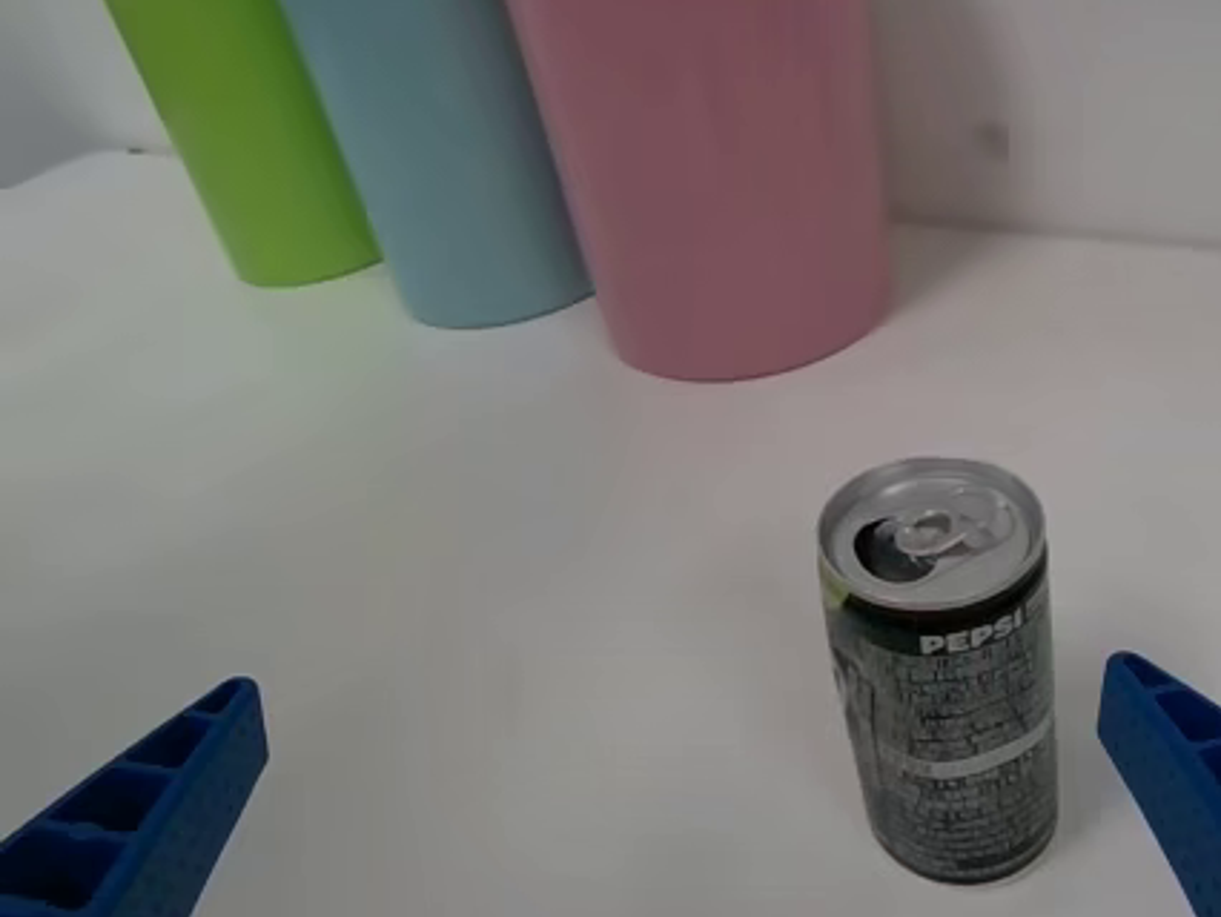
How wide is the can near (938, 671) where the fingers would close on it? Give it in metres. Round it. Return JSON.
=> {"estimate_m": 0.05}
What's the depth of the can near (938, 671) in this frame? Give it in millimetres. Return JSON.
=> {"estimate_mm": 248}
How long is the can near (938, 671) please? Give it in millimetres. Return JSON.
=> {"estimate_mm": 111}
